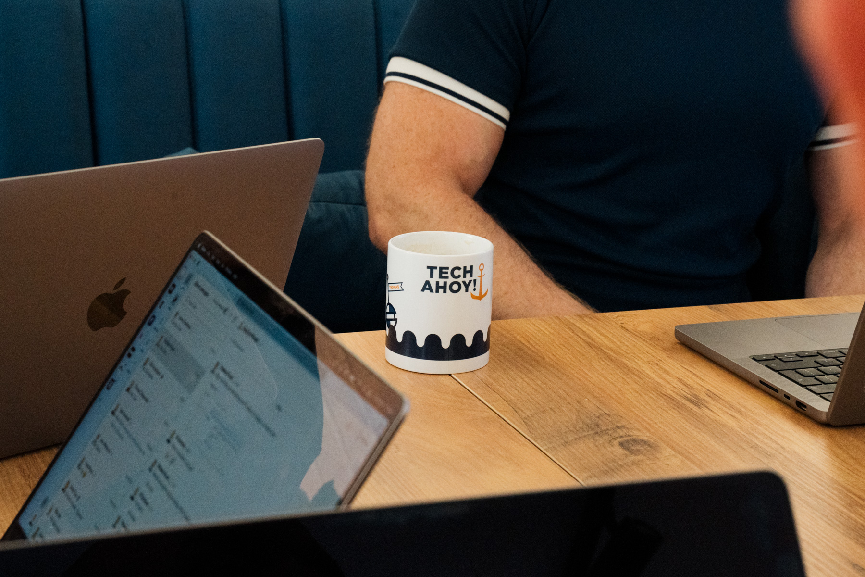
A string stretched from the laptop keyboard near (809, 369) to the white striped sleeve cuff near (445, 88) would measure 0.495 metres.
The z-distance from the camera to the white ceramic mug is 0.939 metres.
In this photo, of the laptop keyboard and pixel (211, 292), the more distant one is the laptop keyboard.
